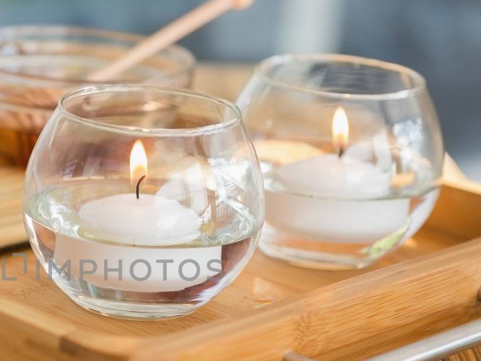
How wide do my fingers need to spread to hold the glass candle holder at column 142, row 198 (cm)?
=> About 8.3 cm.
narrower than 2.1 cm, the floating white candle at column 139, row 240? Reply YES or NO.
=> NO.
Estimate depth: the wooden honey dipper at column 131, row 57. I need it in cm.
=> About 70.6 cm.
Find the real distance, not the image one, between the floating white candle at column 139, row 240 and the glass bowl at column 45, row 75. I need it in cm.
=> About 20.2 cm.
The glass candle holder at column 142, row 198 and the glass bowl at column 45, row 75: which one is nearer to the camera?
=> The glass candle holder.
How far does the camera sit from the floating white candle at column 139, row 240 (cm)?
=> About 51.4 cm.
